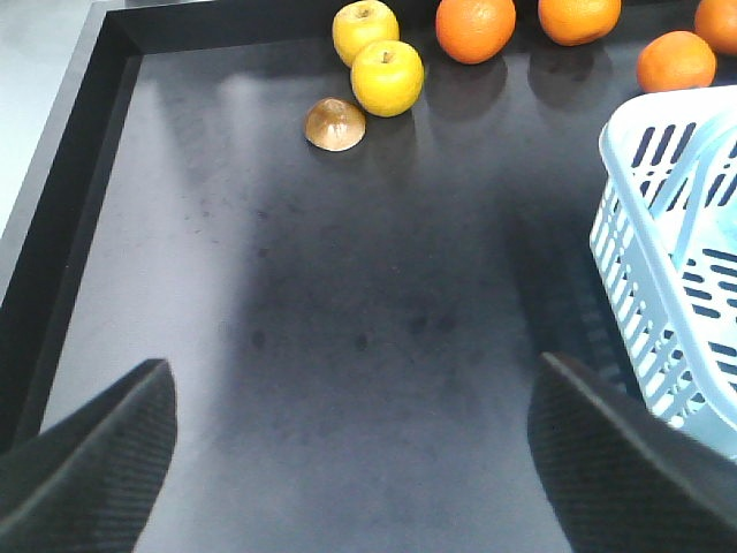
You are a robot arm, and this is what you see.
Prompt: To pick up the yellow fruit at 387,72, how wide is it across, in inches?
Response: Roughly 3.0 inches.

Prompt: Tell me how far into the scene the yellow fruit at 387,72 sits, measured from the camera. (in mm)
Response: Roughly 606 millimeters.

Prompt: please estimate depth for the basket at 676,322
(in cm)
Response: Roughly 34.4 centimeters.

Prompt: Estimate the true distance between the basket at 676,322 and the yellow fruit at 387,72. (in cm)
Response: Roughly 38.4 centimeters.

